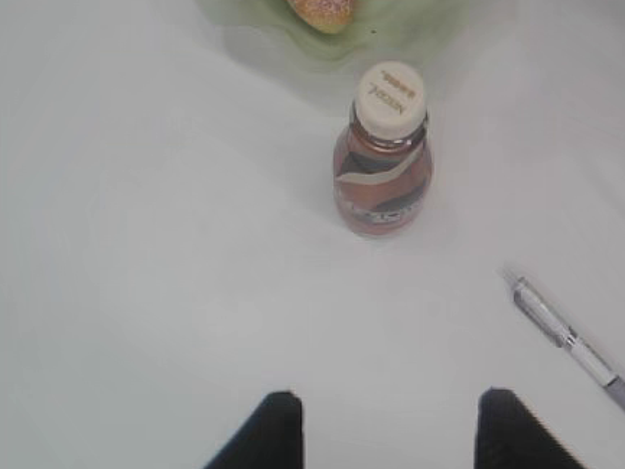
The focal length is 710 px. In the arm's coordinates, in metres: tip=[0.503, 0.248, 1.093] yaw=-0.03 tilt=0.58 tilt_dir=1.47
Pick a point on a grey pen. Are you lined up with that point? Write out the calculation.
Grey pen: at (529, 300)
Where the gripper would land: (359, 415)
Offset right in the picture ≈ 0.108 m
Offset up in the picture ≈ 0.072 m
Picture right, in the arm's axes = (cos(yaw), sin(yaw)) = (cos(-0.03), sin(-0.03)) = (1.000, -0.030)
Picture up, in the arm's axes = (-sin(yaw), cos(yaw)) = (0.030, 1.000)
Move = offset right · picture right + offset up · picture up = 0.108 · (1.000, -0.030) + 0.072 · (0.030, 1.000) = (0.110, 0.069) m
Goal = tip + move = (0.503, 0.248) + (0.110, 0.069) = (0.613, 0.317) m
Length of the move = √(0.110² + 0.069²) = 0.130 m
Lined up (within 0.02 m)? 0.130 ≥ 0.02, so no
